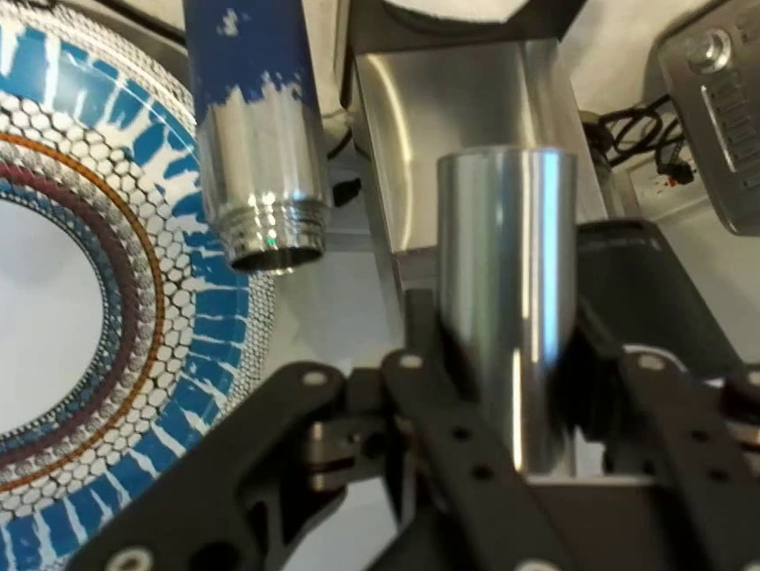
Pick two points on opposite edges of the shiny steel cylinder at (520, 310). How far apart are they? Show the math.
Actual size ≈ 2.9 cm
Endpoints: (440, 310), (575, 310)
Size in the image = 575 − 440 = 135 px
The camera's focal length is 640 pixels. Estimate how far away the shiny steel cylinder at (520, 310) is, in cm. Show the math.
Depth = focal length × actual size / size in the image = 640 × 2.9 / 135 = 13.7 cm
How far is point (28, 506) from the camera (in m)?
0.472
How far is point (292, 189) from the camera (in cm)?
34.4
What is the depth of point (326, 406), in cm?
11.0
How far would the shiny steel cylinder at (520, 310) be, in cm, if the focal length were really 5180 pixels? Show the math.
Depth = focal length × actual size / size in the image = 5180 × 2.9 / 135 = 111.3 cm
